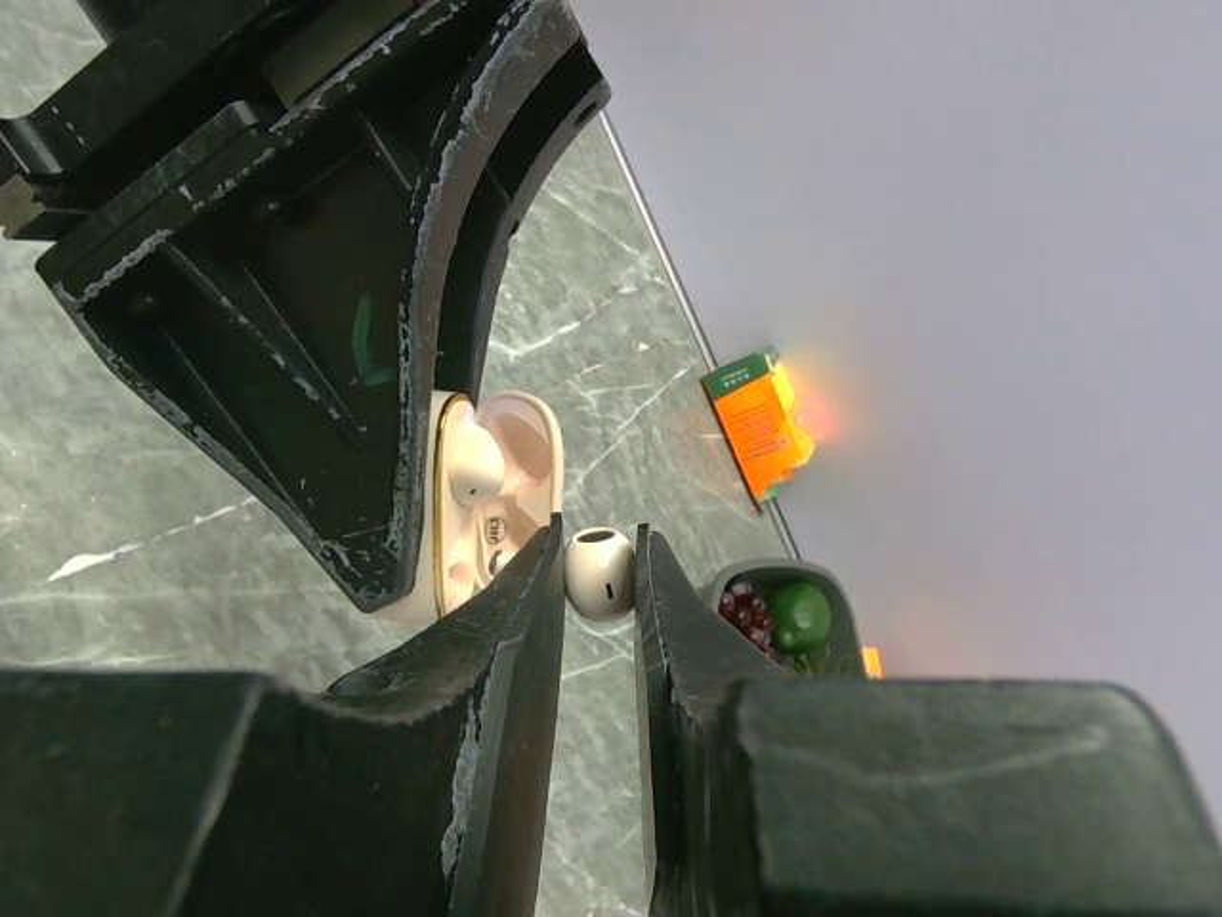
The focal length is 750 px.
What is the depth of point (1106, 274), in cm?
62.4
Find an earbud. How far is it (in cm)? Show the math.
Pixel: (600, 558)
Endpoints: (599, 528), (599, 621)
Apparent size = 621 - 528 = 93 px
Real size ≈ 1.9 cm
Depth = focal length * real size / apparent size = 750 * 1.9 / 93 = 15.3 cm
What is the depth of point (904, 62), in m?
0.658
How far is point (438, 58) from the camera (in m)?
0.122
